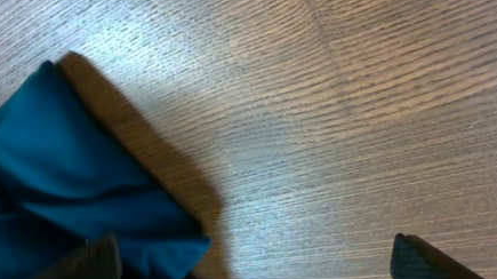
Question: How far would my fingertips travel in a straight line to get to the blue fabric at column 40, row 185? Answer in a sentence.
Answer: The straight-line distance between the gripper tips and the blue fabric is 183 mm.

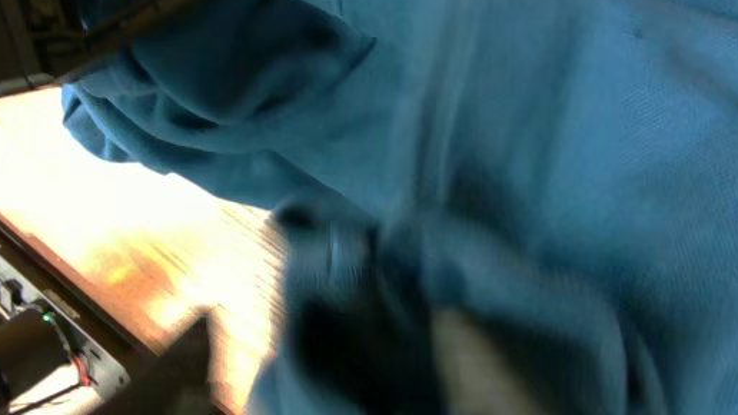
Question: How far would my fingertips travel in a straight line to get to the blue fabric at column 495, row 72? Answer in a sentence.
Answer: The straight-line distance between the gripper tips and the blue fabric is 113 mm.

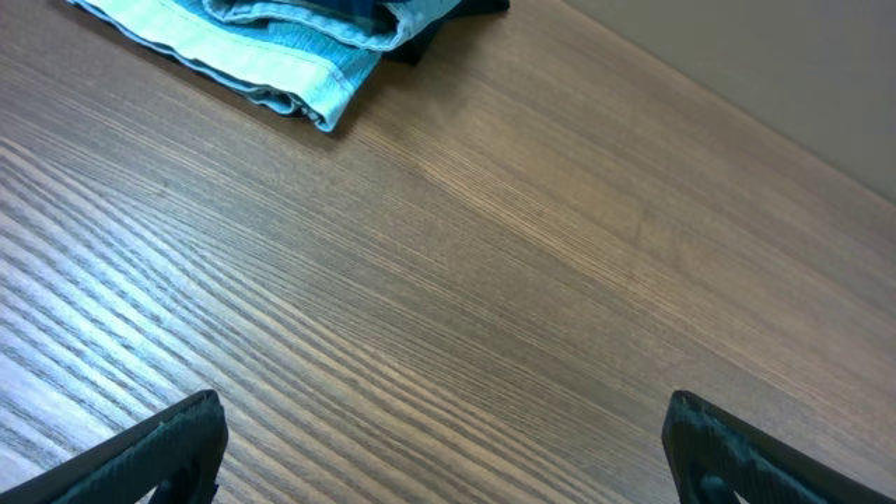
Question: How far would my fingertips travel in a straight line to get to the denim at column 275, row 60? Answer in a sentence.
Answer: The straight-line distance between the gripper tips and the denim at column 275, row 60 is 241 mm.

